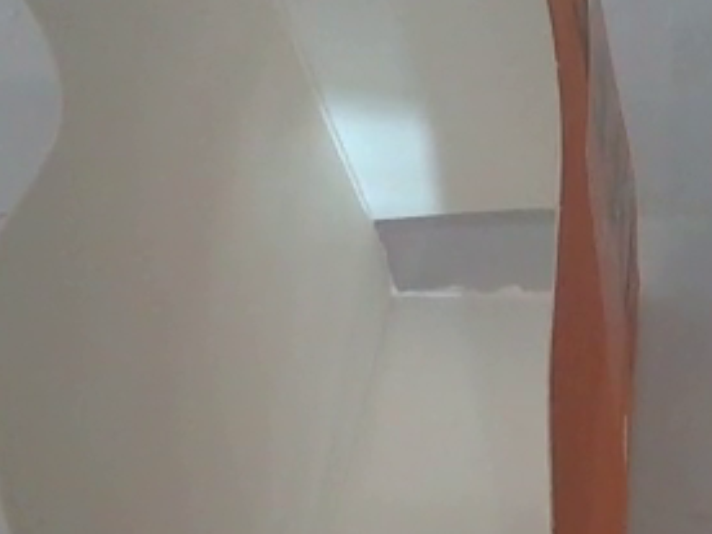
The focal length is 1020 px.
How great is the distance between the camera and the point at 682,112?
0.247 metres

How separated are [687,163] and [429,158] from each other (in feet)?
0.240

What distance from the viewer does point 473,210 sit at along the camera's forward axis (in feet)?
0.681

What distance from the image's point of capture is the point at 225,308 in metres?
0.159

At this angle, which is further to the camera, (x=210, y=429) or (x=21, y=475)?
(x=210, y=429)

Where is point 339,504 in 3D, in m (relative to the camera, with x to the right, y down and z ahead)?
(-0.003, 0.045, 0.190)

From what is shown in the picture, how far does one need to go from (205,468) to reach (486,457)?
6.2cm

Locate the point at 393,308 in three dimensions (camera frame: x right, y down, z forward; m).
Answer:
(0.008, 0.009, 0.222)

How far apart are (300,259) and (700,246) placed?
91 millimetres

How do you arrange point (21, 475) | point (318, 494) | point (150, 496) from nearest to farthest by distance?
point (21, 475)
point (150, 496)
point (318, 494)

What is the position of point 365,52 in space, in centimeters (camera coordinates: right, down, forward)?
(0.2, -3.7, 18.1)

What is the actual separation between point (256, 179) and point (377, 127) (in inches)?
1.32

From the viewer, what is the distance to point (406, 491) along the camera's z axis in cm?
18.9

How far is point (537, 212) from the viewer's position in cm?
21.5

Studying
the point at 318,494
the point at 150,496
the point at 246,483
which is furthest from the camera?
the point at 318,494

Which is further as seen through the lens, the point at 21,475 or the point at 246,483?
the point at 246,483

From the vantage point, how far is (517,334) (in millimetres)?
210

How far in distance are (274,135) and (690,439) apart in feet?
0.308

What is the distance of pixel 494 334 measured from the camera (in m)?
0.211

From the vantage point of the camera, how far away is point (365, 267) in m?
0.212

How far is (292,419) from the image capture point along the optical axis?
179 millimetres

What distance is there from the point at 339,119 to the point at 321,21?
0.021 meters
